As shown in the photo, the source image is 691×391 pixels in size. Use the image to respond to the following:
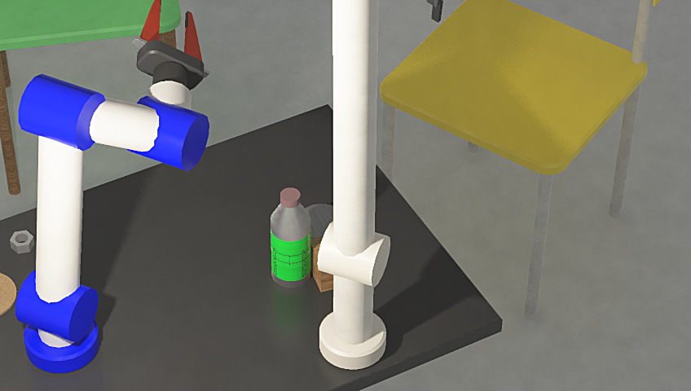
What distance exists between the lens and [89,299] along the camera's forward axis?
277.0 cm

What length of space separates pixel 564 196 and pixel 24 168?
1255mm

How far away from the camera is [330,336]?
281.9cm

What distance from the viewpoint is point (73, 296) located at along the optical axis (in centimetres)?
274.2

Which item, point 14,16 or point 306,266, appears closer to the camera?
point 306,266

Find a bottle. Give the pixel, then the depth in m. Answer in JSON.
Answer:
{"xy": [290, 241], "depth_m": 2.866}

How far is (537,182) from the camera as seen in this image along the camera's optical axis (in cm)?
445.1

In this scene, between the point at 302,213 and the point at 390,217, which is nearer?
the point at 302,213

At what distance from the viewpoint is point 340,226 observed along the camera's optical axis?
2.646 m

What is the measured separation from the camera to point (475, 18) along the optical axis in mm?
4152

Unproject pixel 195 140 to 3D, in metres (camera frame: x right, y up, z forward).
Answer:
(-0.209, 0.076, 2.660)

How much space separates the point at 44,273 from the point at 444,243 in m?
1.714

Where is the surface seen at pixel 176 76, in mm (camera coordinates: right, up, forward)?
(-240, 168, 2714)

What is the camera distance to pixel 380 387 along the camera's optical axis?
400.3cm

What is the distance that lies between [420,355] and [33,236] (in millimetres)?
638

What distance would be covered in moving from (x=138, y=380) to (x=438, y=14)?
2.277 feet

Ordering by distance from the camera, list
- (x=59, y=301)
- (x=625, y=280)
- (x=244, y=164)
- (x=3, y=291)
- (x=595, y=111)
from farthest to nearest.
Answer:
1. (x=625, y=280)
2. (x=595, y=111)
3. (x=244, y=164)
4. (x=3, y=291)
5. (x=59, y=301)

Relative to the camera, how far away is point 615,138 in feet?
14.966
